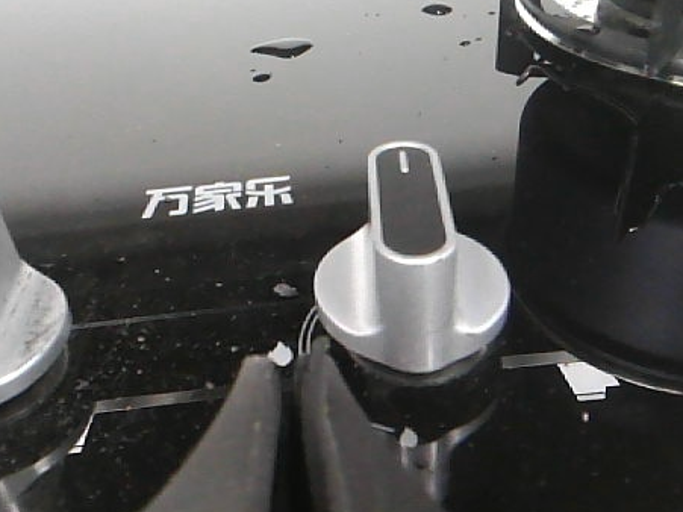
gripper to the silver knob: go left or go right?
Right.
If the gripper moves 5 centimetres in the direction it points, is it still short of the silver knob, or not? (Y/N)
N.
